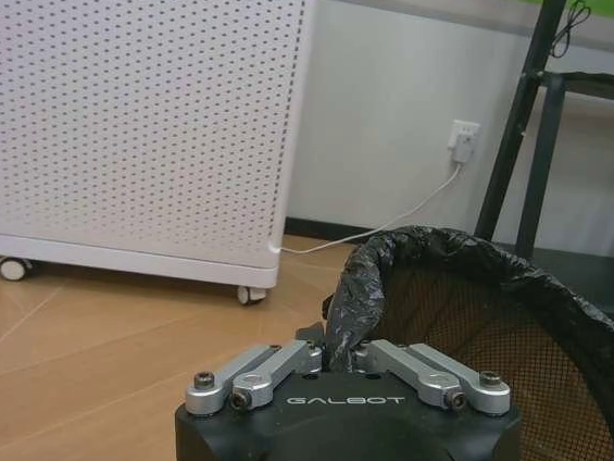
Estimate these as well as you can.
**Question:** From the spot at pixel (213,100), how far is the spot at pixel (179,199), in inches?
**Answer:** They're about 7.5 in apart.

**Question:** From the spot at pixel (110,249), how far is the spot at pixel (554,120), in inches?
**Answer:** They're about 41.0 in apart.

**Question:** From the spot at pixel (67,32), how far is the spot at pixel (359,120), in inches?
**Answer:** They're about 31.4 in apart.

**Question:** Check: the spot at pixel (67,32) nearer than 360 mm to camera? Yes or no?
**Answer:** no

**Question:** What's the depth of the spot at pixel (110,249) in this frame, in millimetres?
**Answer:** Maybe 819 mm.

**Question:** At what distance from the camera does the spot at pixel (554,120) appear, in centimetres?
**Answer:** I'd estimate 102.6 cm.

